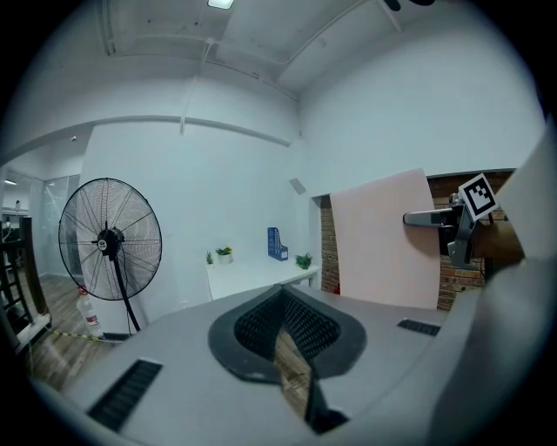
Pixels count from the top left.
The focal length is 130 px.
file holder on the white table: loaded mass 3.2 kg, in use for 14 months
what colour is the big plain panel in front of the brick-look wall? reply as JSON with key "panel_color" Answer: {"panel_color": "pink"}
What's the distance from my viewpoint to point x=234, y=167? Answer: 1.23 m
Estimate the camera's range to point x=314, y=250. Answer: 1.59 m
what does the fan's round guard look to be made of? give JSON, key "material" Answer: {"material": "metal wire"}
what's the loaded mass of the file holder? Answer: The file holder's loaded mass is 3.2 kg.
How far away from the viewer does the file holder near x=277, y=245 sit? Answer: 1.34 m
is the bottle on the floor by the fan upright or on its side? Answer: upright
